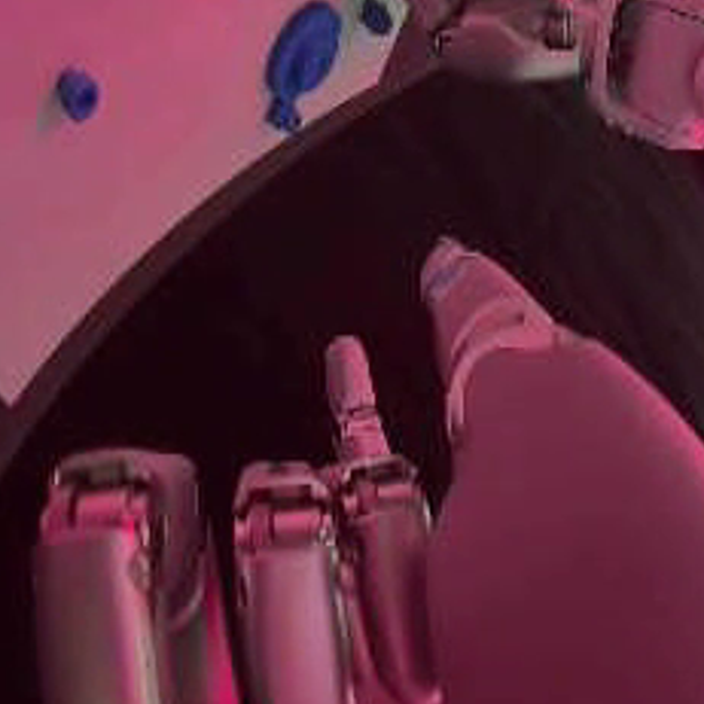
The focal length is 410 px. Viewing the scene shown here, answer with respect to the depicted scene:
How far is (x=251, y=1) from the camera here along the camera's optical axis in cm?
20.3

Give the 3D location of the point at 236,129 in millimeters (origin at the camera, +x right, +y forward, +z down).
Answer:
(-85, 278, -123)

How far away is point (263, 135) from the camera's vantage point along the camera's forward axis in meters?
0.312

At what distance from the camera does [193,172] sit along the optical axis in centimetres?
26.7

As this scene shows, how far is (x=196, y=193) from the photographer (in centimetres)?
28.8

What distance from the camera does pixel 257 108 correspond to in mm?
281

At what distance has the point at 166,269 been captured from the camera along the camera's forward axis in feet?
1.078

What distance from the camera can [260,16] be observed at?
21.7cm

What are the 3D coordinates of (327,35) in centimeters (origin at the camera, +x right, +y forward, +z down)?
(-2.5, 25.7, -17.1)

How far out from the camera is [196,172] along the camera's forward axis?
271mm

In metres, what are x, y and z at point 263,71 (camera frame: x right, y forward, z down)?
(-0.064, 0.257, -0.148)

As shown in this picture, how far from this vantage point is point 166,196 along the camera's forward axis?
25.8cm
